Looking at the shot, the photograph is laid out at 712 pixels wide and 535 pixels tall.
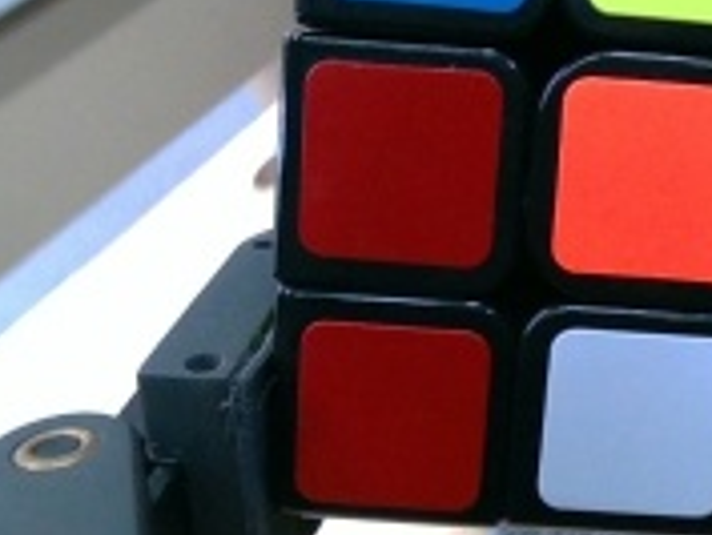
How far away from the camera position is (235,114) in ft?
6.032

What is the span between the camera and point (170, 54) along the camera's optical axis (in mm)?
1737

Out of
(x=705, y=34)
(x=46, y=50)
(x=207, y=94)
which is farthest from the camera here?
(x=207, y=94)

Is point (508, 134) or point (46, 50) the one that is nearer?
point (508, 134)

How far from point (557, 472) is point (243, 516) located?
2.8 cm

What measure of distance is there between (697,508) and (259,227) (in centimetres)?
38.4

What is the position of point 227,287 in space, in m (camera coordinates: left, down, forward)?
(0.013, 0.002, 0.093)

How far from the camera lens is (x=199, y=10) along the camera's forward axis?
1.763m

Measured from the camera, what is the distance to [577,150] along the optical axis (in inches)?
2.90

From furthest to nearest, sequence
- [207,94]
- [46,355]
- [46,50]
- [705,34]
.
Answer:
[207,94]
[46,50]
[46,355]
[705,34]

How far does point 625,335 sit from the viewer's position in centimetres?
7.5

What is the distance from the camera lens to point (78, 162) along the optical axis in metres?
1.650

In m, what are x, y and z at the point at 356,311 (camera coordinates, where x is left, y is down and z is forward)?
(0.000, 0.004, 0.079)

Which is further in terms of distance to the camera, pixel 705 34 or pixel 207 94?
pixel 207 94

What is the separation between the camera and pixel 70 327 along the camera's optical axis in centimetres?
46.2

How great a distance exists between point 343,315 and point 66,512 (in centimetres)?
2.7

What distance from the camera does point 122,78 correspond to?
1.683 meters

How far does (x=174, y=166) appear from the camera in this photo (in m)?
1.769

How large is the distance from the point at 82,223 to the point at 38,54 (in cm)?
29.9

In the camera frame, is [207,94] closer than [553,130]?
No

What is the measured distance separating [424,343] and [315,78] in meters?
0.025

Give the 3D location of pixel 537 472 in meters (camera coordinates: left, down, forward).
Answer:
(-0.017, 0.019, 0.078)

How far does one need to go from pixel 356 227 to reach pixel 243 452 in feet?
0.071
